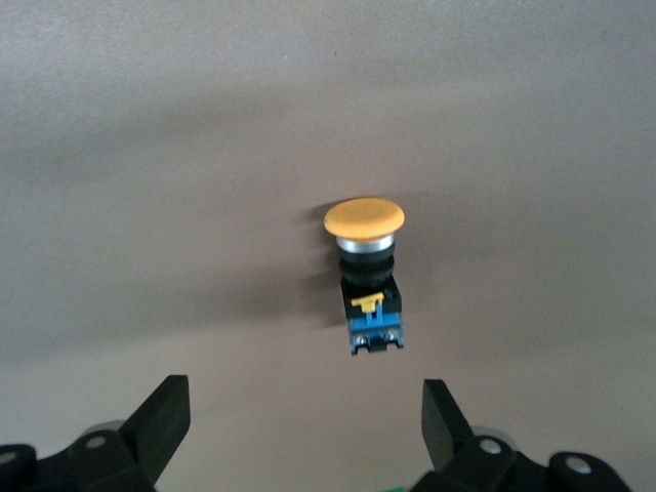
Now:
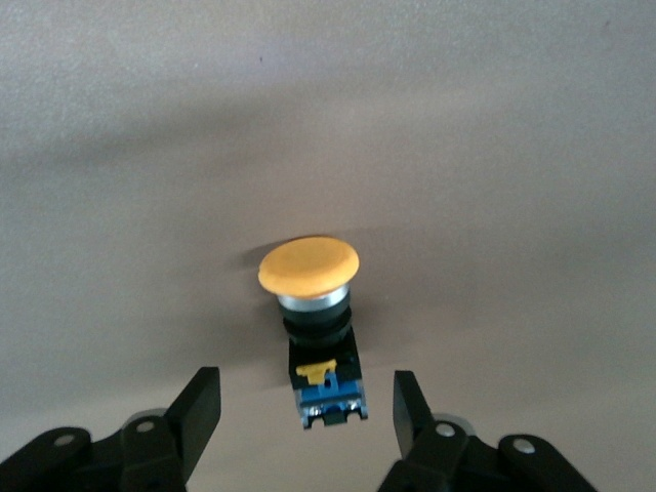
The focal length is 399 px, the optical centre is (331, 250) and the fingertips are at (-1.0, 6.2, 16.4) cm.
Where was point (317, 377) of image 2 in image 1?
[369, 305]
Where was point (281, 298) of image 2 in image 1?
[341, 243]
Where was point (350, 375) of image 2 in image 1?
[392, 308]
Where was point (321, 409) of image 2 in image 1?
[366, 339]
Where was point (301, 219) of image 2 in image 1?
[356, 183]
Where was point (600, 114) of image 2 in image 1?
[597, 104]
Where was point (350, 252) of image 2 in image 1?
[397, 208]
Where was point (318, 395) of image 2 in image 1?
[366, 324]
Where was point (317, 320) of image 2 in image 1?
[370, 260]
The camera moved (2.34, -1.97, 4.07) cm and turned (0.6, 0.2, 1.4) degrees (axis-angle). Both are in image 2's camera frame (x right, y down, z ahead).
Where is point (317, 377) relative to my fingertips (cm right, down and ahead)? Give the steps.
Same point in image 1: (369, 305)
Lens distortion: small
With the camera's turn undone = (369, 305) rotated by (-0.6, -0.2, -1.4) degrees = (369, 308)
Parallax in y = 308 - 377 = -69 px
Pixels from centre = 308 - 250 = 58 px
Depth = (focal length * move down - pixels from centre * move ahead) / parallax = (399 * (-1.97) - 58 * 4.07) / (-69) = (-786.03 - 236.06) / (-69) = -1022.09 / (-69) = 14.8 cm
Right of the camera = (x - centre x) * depth / focal length = (317 - 331) * 14.8 / 399 = -0.5 cm
Down from the camera = (y - centre y) * depth / focal length = (377 - 250) * 14.8 / 399 = 4.7 cm
From the fingertips = (right, down, depth) - fingertips = (-0.5, 4.7, 14.8) - (-1.0, 6.2, 16.4) = (0.5, -1.5, -1.6) cm
Between the fingers? maybe
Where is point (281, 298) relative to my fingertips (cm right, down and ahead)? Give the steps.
Same point in image 1: (341, 243)
Lens distortion: small
With the camera's turn undone = (341, 243) rotated by (-0.6, -0.2, -1.4) degrees = (339, 247)
Parallax in x = 339 - 281 = 58 px
Pixels from centre = 339 - 331 = 8 px
Depth = (focal length * move right - pixels from centre * move ahead) / parallax = (399 * 2.34 - 8 * 4.07) / 58 = (933.66 - 32.56) / 58 = 901.1 / 58 = 15.5 cm
Right of the camera = (x - centre x) * depth / focal length = (281 - 331) * 15.5 / 399 = -1.9 cm
Down from the camera = (y - centre y) * depth / focal length = (298 - 250) * 15.5 / 399 = 1.9 cm
From the fingertips = (right, down, depth) - fingertips = (-1.9, 1.9, 15.5) - (-1.0, 6.2, 16.4) = (-0.9, -4.3, -0.9) cm
Between the fingers? no
